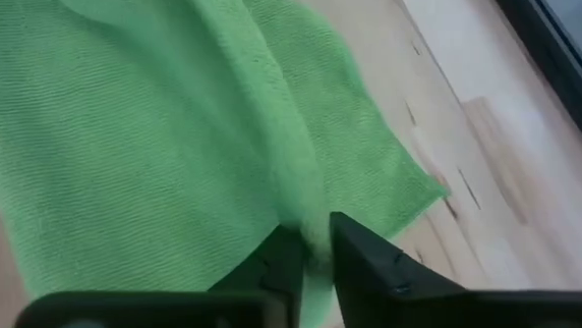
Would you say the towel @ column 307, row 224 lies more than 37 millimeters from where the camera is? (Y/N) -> Y
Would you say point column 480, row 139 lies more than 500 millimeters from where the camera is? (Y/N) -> N
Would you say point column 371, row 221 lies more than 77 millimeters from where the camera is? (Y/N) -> Y
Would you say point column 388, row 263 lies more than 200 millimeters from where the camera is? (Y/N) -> N
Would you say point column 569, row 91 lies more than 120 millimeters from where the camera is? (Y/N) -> Y
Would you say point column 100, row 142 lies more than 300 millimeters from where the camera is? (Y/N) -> N
